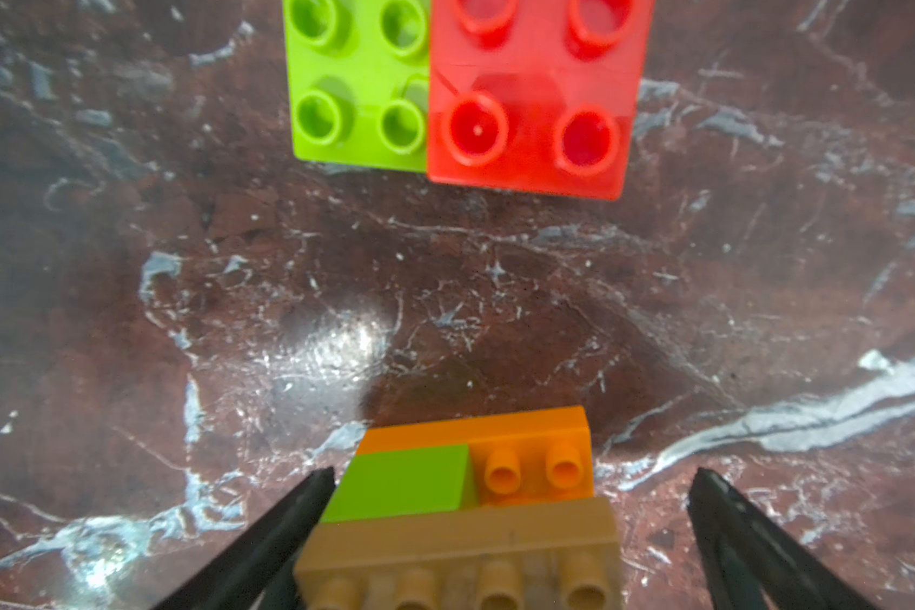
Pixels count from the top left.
alignment offset from the gripper axis to the lime green block seen at column 355, row 20	Left: 1.2 inches and up: 3.9 inches
Image-frame vertical shift to point the gripper at the lego seen at column 538, row 27	Up
forward distance from the fingertips along the tool axis to the lime green block seen at column 355, row 20	0.7 inches
camera range to the lego seen at column 538, row 27	2.1 inches
jaw tip to the tan oblong studded plastic brick seen at column 531, row 557 distance	1.1 inches
